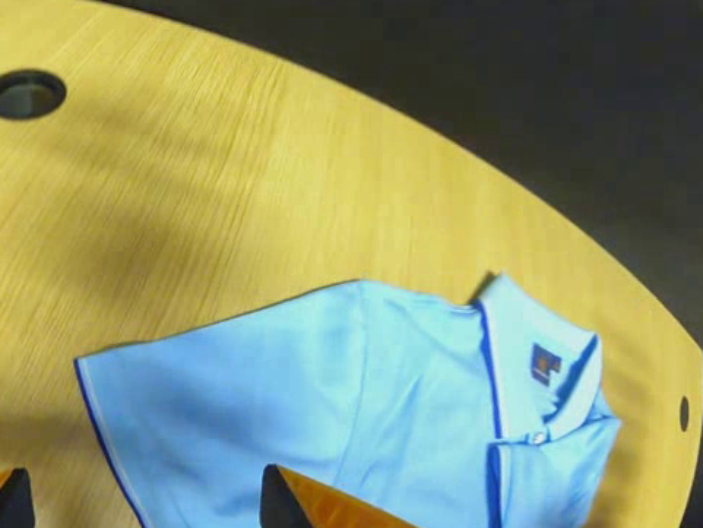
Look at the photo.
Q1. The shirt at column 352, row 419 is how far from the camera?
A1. 24.1 cm.

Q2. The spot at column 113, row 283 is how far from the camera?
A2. 20.7 cm.

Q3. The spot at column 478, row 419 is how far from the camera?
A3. 28.8 cm.

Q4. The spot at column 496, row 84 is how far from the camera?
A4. 32.4 cm.

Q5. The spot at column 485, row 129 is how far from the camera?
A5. 37.6 cm.

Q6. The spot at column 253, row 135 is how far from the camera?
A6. 29.6 cm.

